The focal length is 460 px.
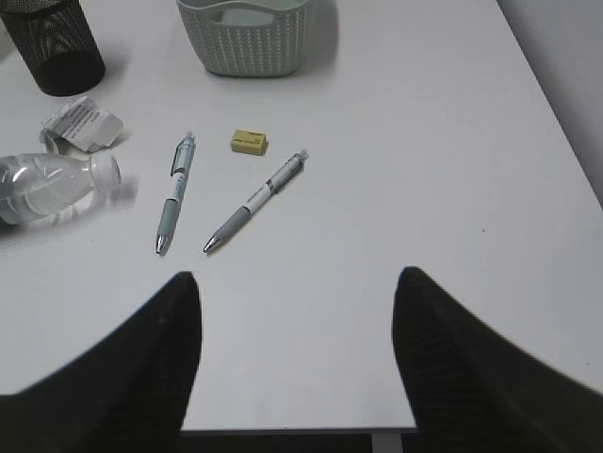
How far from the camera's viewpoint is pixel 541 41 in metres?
0.559

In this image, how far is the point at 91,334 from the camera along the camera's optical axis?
1.156ft

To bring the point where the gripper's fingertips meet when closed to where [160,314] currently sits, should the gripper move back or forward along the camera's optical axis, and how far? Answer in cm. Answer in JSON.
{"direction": "back", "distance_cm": 2.8}

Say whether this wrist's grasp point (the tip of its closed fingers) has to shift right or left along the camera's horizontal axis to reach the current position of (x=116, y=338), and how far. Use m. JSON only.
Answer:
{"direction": "left", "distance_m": 0.033}

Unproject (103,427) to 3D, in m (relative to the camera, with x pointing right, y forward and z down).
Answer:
(-0.027, 0.063, 0.030)

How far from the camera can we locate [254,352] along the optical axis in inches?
13.44

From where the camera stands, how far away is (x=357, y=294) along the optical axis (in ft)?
1.209

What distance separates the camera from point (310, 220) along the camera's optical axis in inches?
16.31

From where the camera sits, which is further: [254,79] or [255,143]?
[254,79]

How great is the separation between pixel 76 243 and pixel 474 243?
343 millimetres

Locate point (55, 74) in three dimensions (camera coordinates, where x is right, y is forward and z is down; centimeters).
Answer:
(-26.9, 50.5, -14.5)

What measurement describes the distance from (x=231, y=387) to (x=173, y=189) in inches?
7.48

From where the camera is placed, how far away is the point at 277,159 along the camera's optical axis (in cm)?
46.2

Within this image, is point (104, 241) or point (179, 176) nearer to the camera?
point (104, 241)

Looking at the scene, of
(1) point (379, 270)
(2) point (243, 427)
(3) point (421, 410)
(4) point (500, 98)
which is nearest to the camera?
(3) point (421, 410)

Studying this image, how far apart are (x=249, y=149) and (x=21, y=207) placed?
0.204 m

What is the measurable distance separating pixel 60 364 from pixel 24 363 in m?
0.027

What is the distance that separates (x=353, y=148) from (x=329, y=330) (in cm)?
19.6

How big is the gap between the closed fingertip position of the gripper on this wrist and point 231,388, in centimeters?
23.4

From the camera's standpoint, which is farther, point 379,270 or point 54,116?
point 54,116

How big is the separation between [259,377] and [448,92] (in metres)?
0.366

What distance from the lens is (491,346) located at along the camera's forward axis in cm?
8.3

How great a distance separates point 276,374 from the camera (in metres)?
0.332

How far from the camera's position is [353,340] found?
13.61 inches

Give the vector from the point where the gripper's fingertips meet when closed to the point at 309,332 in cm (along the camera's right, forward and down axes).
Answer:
(0.6, 22.9, 6.8)

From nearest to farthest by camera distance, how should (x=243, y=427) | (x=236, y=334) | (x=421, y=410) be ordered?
(x=421, y=410) → (x=243, y=427) → (x=236, y=334)

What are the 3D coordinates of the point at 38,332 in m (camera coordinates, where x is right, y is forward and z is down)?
(-0.201, 0.354, 0.094)
